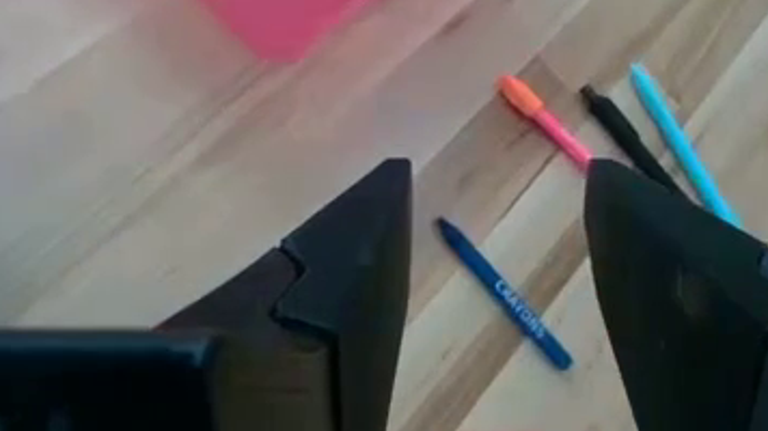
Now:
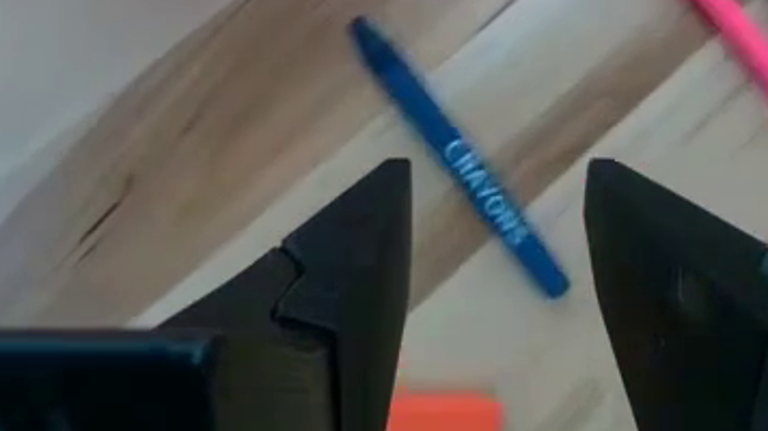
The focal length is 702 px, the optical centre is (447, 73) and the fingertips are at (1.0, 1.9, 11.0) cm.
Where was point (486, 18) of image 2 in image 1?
[503, 212]
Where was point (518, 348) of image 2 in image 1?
[545, 406]
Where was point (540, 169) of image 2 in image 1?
[545, 293]
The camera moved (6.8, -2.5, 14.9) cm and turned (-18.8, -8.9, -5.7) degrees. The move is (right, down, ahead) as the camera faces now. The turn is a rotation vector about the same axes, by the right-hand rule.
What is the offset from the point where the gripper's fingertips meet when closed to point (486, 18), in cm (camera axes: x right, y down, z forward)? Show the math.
In image 1: (503, 212)
Lens distortion: small
Without the rotation = (503, 212) rotated by (18.8, 8.9, 5.7) degrees = (612, -10)
Shift in x = 612 - 486 = 126 px
Pixels from centre = 612 - 447 = 165 px
Depth = (focal length * move right - pixels from centre * move ahead) / shift = (702 * 6.8 - 165 * 14.9) / 126 = (4773.6 - 2458.5) / 126 = 2315.1 / 126 = 18.4 cm
Right of the camera = (x - centre x) * depth / focal length = (486 - 447) * 18.4 / 702 = 1.0 cm
Down from the camera = (y - centre y) * depth / focal length = (18 - 73) * 18.4 / 702 = -1.4 cm
Offset = (right, down, depth) - fingertips = (1.0, -1.4, 18.4) - (1.0, 1.9, 11.0) = (0.0, -3.3, 7.4) cm
Would closing now pinch that exact spot? no
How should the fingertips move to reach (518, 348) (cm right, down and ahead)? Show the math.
In image 1: (545, 406)
Lens distortion: small
Without the rotation = (545, 406) rotated by (18.8, 8.9, 5.7) degrees = (624, 172)
Shift in y = 172 - 348 = -176 px
Pixels from centre = 172 - 73 = 99 px
Depth = (focal length * move down - pixels from centre * move ahead) / shift = (702 * (-2.5) - 99 * 14.9) / (-176) = (-1755 - 1475.1) / (-176) = -3230.1 / (-176) = 18.4 cm
Right of the camera = (x - centre x) * depth / focal length = (518 - 447) * 18.4 / 702 = 1.9 cm
Down from the camera = (y - centre y) * depth / focal length = (348 - 73) * 18.4 / 702 = 7.2 cm
Offset = (right, down, depth) - fingertips = (1.9, 7.2, 18.4) - (1.0, 1.9, 11.0) = (0.9, 5.3, 7.4) cm
Would closing now pinch that exact spot? no
